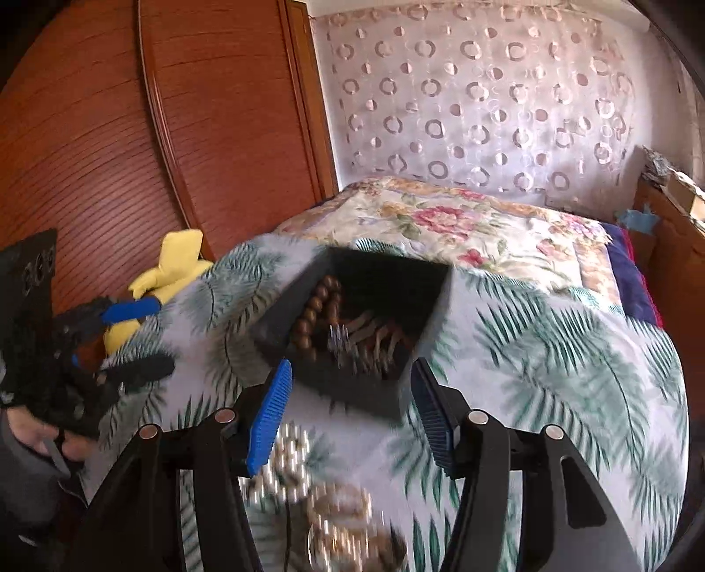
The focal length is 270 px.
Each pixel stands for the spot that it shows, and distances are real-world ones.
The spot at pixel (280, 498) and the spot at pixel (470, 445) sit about 15.0 cm from each other.
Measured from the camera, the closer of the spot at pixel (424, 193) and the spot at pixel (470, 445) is the spot at pixel (470, 445).
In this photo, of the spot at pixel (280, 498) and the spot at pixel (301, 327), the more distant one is the spot at pixel (301, 327).
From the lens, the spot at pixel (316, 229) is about 97.5 cm away.
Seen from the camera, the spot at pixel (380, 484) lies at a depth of 14.8 cm.
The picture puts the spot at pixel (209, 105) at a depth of 69.1 cm.
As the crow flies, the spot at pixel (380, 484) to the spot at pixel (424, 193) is 131.5 cm.
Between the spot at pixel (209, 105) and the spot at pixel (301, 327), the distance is 96.0 cm.
